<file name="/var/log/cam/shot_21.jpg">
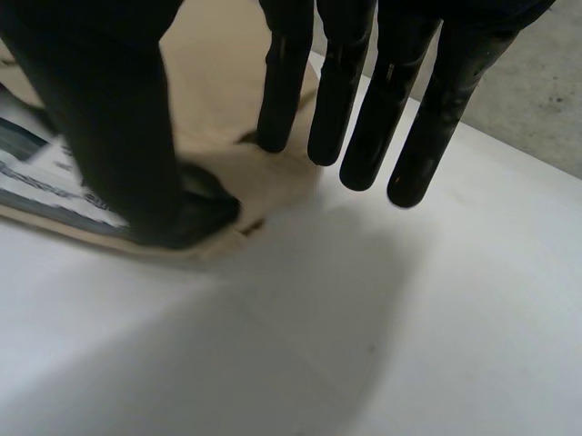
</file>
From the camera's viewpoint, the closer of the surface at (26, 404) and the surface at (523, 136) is the surface at (26, 404).
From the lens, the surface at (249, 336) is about 25 centimetres away.
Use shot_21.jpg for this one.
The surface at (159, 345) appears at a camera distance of 24 centimetres.
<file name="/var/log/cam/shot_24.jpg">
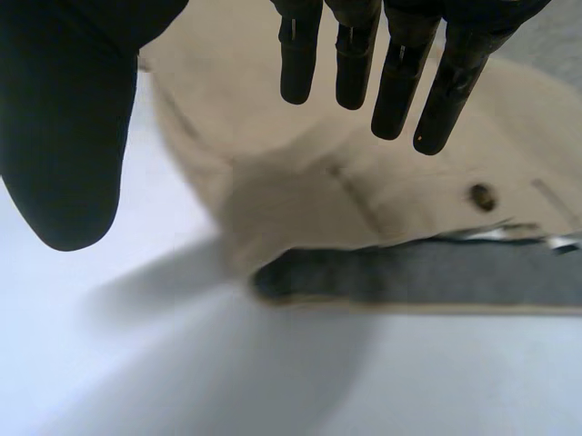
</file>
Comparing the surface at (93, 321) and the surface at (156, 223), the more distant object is the surface at (156, 223).
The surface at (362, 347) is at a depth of 30 centimetres.
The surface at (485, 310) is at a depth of 34 centimetres.
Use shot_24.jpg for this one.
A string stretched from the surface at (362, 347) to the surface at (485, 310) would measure 13 centimetres.
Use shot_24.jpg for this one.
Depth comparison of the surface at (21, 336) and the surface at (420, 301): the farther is the surface at (420, 301).
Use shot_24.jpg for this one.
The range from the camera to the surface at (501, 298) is 35 centimetres.
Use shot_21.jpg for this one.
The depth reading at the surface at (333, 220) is 35 centimetres.
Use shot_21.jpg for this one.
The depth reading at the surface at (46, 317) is 23 centimetres.
